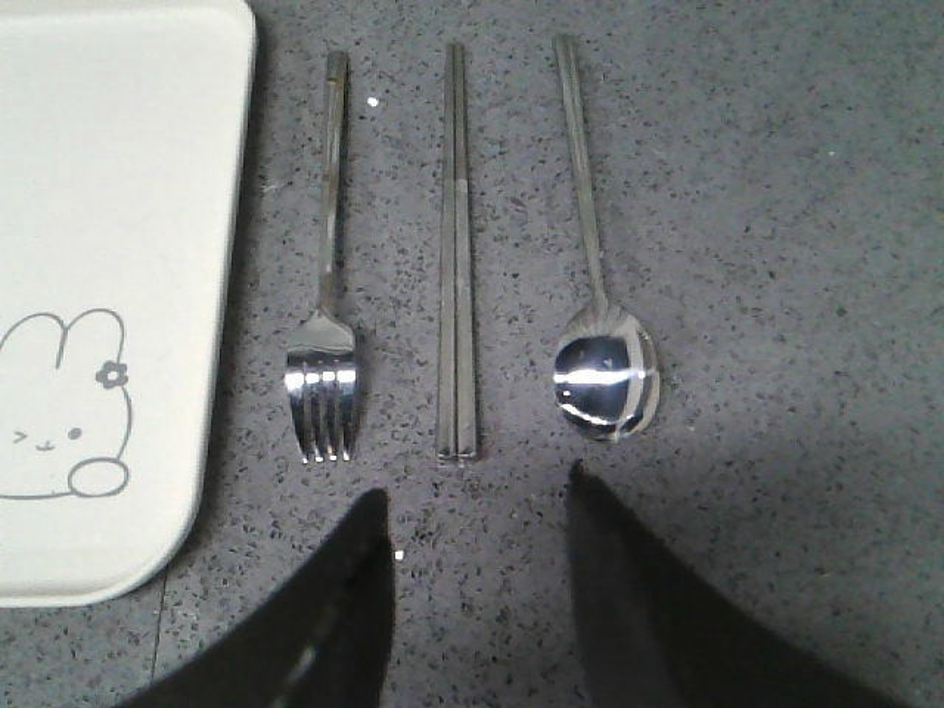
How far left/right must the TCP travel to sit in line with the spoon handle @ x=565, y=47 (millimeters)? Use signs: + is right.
38
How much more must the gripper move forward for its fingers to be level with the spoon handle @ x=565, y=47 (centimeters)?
24.7
